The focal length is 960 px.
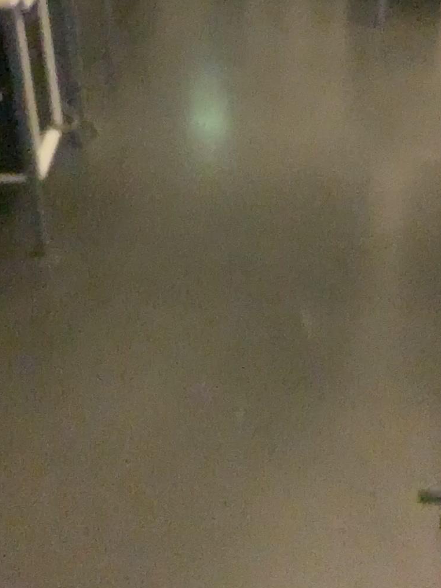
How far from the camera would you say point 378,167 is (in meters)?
3.10

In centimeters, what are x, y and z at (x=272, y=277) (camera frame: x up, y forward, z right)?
(4, 257, 14)

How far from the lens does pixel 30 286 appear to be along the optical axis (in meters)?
2.57

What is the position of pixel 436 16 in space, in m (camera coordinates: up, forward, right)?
(1.33, 4.50, 1.04)

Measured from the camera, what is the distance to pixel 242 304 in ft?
8.10

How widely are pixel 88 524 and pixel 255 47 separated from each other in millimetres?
2806

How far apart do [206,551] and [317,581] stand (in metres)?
0.21

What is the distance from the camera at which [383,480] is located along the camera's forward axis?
192 centimetres

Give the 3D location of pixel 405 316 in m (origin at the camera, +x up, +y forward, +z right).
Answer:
(-0.06, 2.39, 0.46)

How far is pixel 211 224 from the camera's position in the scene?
111 inches

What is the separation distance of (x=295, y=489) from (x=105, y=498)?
1.21 ft

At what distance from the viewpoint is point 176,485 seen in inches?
75.5

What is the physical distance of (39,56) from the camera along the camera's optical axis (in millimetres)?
2883

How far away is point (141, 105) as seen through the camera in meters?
3.61

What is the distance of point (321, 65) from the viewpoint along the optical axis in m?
3.95
